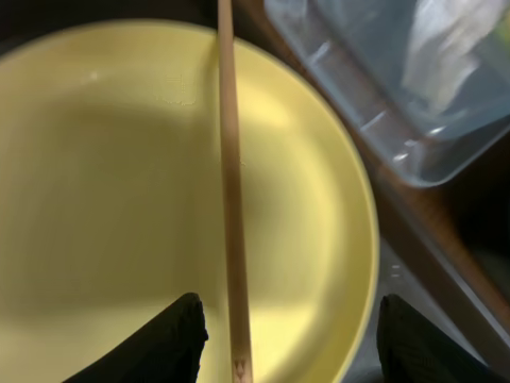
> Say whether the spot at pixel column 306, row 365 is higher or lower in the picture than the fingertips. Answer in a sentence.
The spot at pixel column 306, row 365 is lower in the picture.
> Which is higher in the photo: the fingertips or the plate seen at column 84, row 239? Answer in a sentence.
In the photo, the plate seen at column 84, row 239 appears higher than the fingertips.
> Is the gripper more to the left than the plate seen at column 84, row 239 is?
nope
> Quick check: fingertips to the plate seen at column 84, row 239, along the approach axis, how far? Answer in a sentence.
Measured along the approach axis, the fingertips are short of the plate seen at column 84, row 239 by 53 millimetres.
